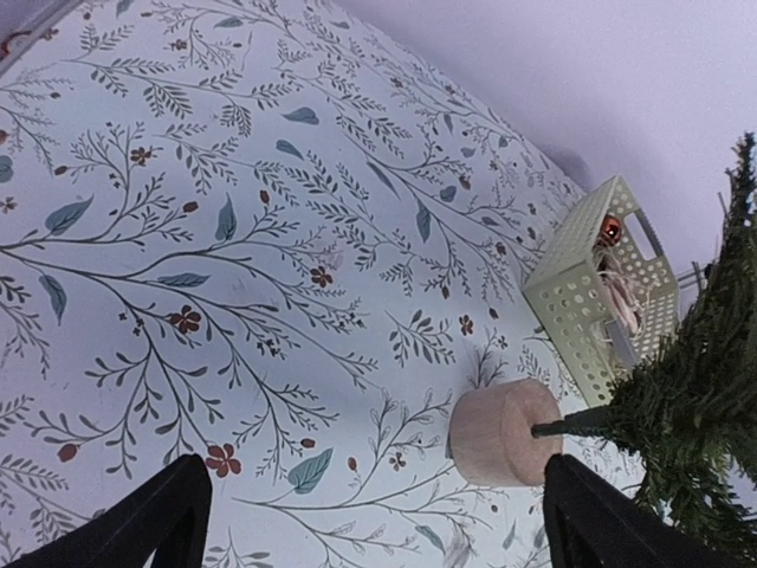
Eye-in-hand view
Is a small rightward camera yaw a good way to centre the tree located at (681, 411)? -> yes
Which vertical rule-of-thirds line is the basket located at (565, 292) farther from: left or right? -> left
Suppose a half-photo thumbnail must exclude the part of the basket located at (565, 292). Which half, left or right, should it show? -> left
